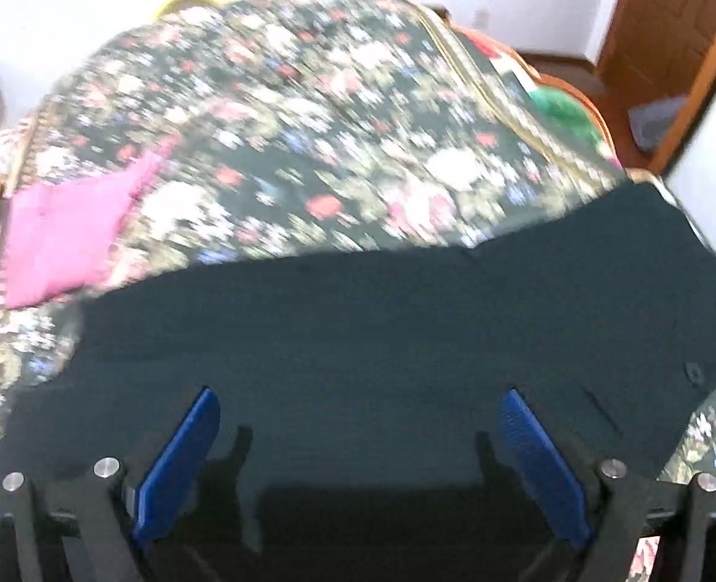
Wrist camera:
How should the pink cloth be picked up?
Pinch a loose edge or fold of it and lift gently.
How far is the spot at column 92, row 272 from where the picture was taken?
The spot at column 92, row 272 sits about 13.0 in away.
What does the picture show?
It shows a robot gripper over dark fabric laid on a flower-patterned cover, with a pink cloth nearby.
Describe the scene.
A dark garment or cloth is spread over a floral cover, with a smaller pink cloth lying to the left. Two gripper fingers with blue pads reach in from the bottom. A wooden door and part of the floor are visible at the top right.
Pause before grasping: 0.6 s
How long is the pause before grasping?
The pause before grasping is 0.6 s.
